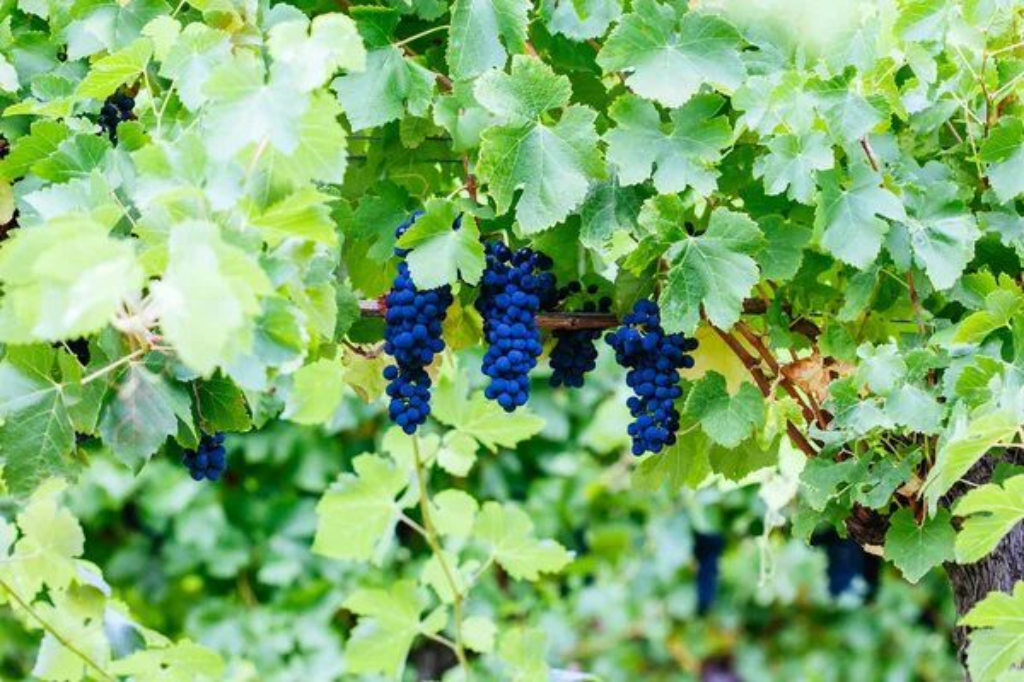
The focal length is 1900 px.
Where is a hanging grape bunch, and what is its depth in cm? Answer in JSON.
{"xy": [412, 340], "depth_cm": 174.1}
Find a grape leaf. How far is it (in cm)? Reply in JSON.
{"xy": [536, 145], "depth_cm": 174.0}
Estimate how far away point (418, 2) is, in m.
1.805
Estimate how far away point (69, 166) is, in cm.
170.9
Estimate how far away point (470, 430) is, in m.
2.227
